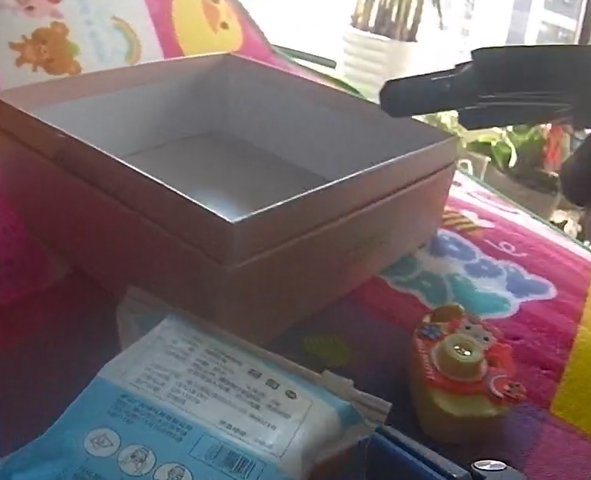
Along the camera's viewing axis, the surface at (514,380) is 0.223 metres out.
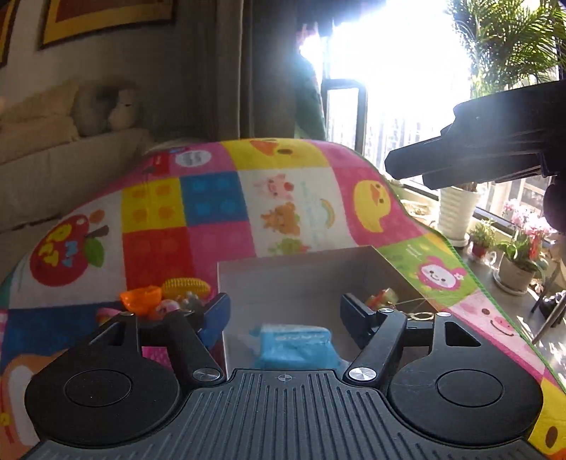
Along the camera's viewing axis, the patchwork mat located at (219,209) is 0.403 metres out.
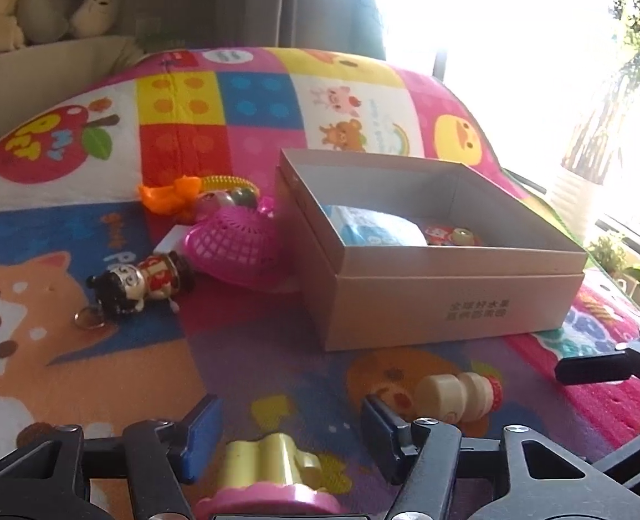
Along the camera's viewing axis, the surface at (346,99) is 0.543 metres out.
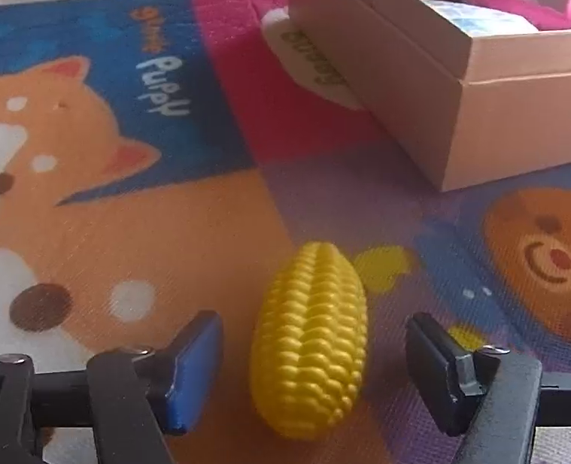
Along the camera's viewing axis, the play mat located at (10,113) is 0.265 metres out.
